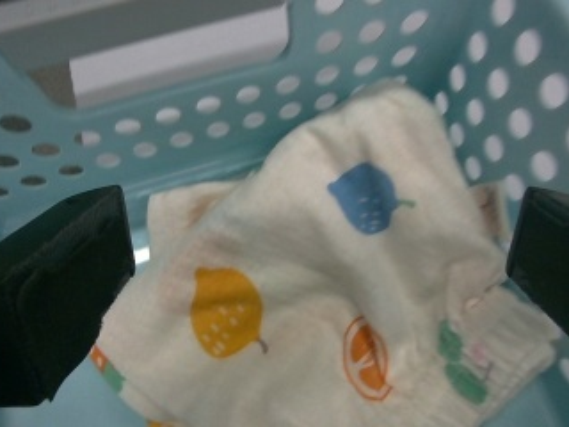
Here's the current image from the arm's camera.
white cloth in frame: Yes
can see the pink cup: No
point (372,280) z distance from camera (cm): 14
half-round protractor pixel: Not in this picture
